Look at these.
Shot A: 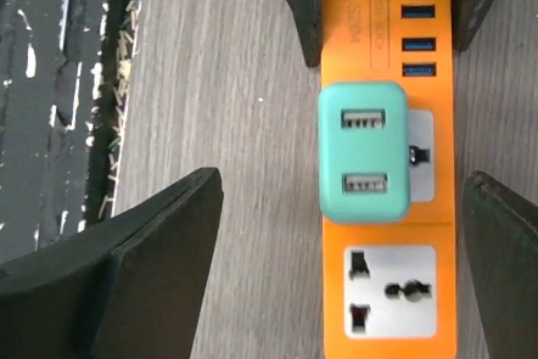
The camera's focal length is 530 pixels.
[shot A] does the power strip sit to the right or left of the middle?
Right.
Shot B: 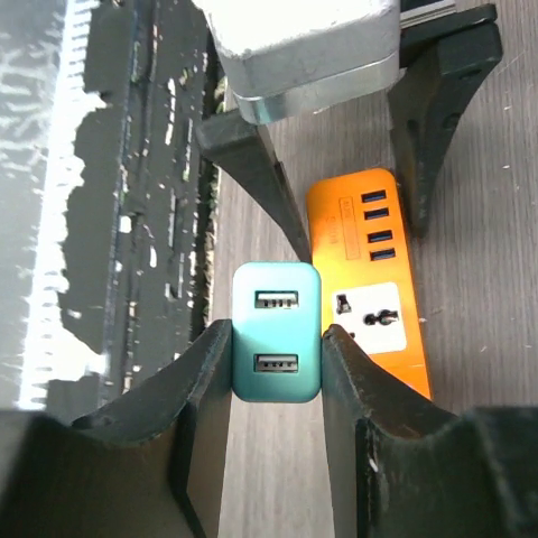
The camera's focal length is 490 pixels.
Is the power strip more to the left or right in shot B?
Right.
